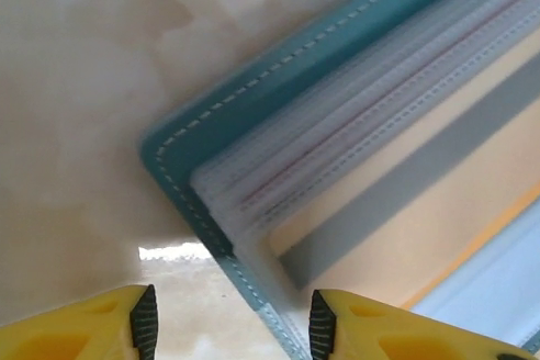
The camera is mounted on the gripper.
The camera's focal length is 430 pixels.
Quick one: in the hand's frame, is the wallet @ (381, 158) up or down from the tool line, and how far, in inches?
1.2in up
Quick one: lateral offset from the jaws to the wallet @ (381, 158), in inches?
1.2in right
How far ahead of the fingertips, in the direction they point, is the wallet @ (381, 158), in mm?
11mm
